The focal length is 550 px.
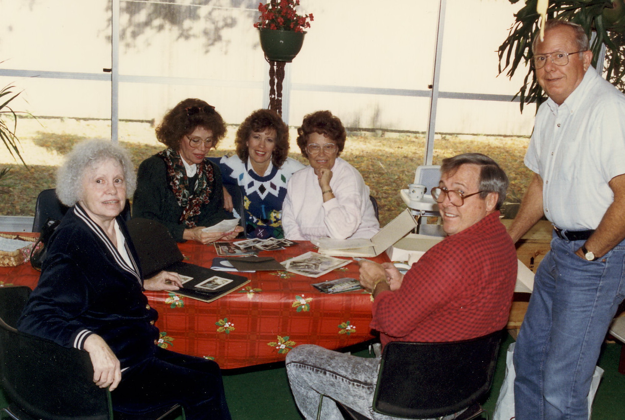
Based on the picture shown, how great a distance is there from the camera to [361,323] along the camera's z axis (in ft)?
7.09

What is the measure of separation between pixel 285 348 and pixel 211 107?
1682 mm

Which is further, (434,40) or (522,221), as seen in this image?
(434,40)

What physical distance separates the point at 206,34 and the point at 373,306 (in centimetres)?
430

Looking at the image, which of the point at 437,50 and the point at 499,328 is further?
the point at 437,50

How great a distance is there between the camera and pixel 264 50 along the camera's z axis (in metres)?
4.16

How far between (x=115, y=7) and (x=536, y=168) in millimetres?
3783

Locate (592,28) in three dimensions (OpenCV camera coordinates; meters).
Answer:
(2.19, -1.42, 4.27)

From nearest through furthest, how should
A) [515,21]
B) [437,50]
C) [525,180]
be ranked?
1. [515,21]
2. [437,50]
3. [525,180]

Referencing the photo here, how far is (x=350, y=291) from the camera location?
2.16 meters

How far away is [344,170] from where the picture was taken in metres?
3.20

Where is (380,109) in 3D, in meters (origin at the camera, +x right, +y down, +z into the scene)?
(0.78, -1.15, 6.29)

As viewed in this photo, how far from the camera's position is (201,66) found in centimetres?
540

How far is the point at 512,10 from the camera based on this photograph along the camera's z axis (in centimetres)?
607

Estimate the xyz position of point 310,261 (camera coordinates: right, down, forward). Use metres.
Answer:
(-0.01, 0.23, 2.48)

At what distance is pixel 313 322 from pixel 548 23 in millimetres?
1508

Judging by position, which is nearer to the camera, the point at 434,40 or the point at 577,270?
the point at 577,270

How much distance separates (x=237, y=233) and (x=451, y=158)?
1398 millimetres

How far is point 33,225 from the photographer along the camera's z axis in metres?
2.77

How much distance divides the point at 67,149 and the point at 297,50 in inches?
150

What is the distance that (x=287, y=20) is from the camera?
4.03 metres

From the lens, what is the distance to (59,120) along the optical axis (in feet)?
20.5

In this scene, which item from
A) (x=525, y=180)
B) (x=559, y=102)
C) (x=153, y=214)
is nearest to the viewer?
(x=559, y=102)
